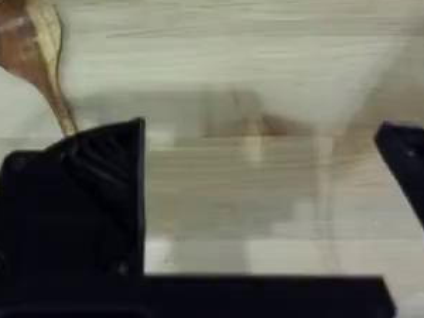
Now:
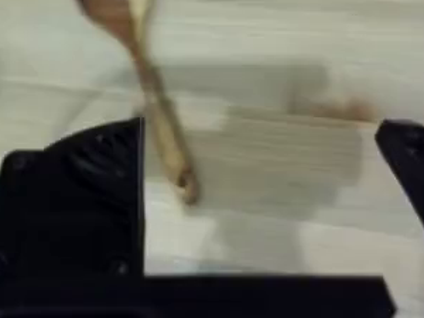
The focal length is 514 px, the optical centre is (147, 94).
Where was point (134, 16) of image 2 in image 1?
[47, 58]
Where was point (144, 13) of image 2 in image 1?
[56, 54]
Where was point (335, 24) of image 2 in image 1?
[241, 47]
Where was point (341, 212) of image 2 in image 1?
[269, 228]
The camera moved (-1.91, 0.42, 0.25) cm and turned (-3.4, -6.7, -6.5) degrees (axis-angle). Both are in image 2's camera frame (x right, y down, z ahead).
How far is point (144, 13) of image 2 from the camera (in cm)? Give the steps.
Same point in image 1: (56, 54)
Lens distortion: small
Without the rotation = (56, 54) rotated by (3.4, 6.7, 6.5) degrees = (123, 17)
Parallax in x = 123 - 144 = -21 px
Pixels from centre = 123 - 147 = -24 px
Depth = (focal length * move right - pixels from centre * move ahead) / parallax = (514 * (-1.91) - (-24) * 0.25) / (-21) = (-981.74 - (-6)) / (-21) = -975.74 / (-21) = 46.5 cm
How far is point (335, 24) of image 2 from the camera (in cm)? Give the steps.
Same point in image 1: (241, 47)
Lens distortion: small
Without the rotation = (241, 47) rotated by (3.4, 6.7, 6.5) degrees = (312, 29)
Parallax in x = 312 - 335 = -23 px
Pixels from centre = 312 - 147 = 165 px
Depth = (focal length * move right - pixels from centre * move ahead) / parallax = (514 * (-1.91) - 165 * 0.25) / (-23) = (-981.74 - 41.25) / (-23) = -1022.99 / (-23) = 44.5 cm
